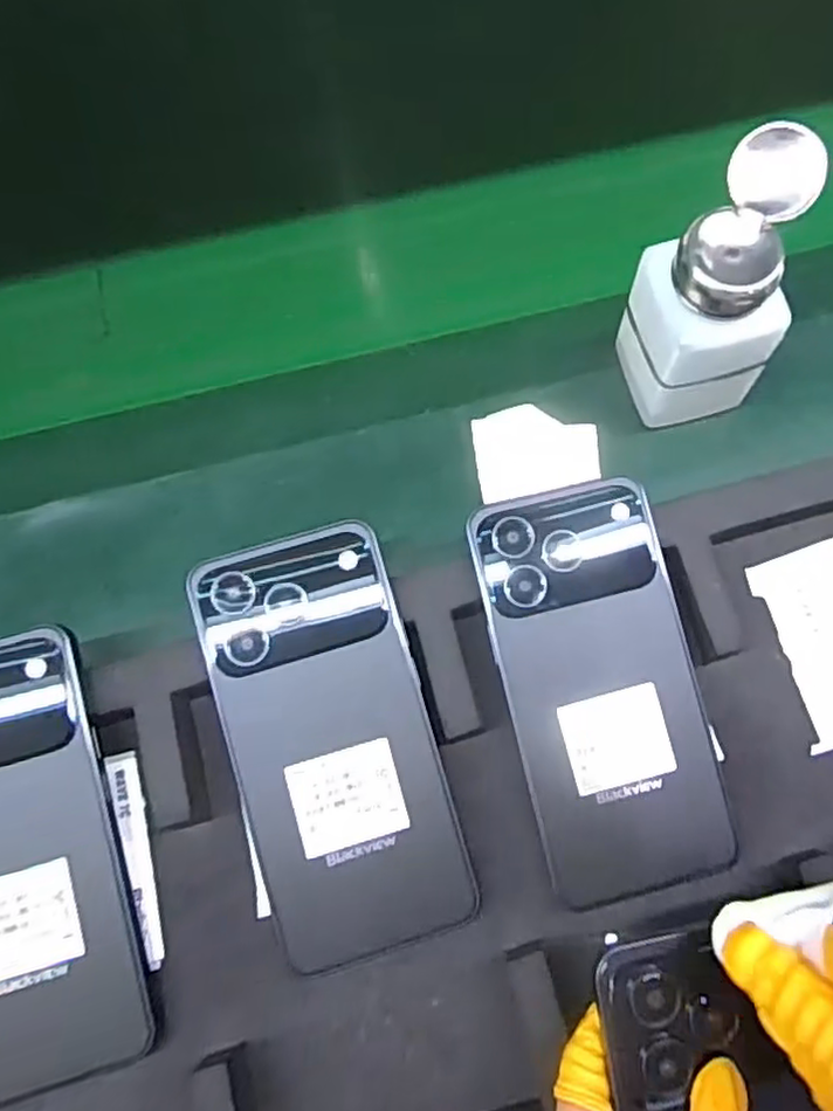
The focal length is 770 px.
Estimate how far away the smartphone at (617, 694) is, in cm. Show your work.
Opposite edges: (552, 491), (653, 890)
Actual span across the view ≈ 16.4 cm
Apparent span = sqrt((653 - 552)^2 + (890 - 491)^2) = 412 px
Depth = focal length * actual span / apparent span = 770 * 16.4 / 412 = 30.7 cm
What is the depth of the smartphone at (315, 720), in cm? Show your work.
Opposite edges: (272, 542), (386, 951)
Actual span across the view ≈ 16.5 cm
Apparent span = sqrt((386 - 272)^2 + (951 - 542)^2) = 425 px
Depth = focal length * actual span / apparent span = 770 * 16.5 / 425 = 29.9 cm
